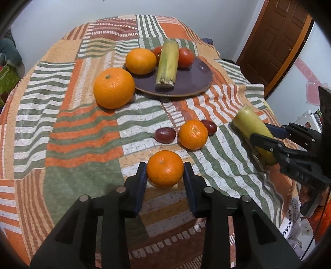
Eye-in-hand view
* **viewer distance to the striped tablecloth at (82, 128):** 159mm
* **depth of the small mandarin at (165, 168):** 97mm
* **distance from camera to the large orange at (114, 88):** 155mm
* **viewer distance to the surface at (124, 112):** 179mm
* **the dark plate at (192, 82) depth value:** 237mm
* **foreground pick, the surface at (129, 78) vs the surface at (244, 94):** the surface at (129, 78)
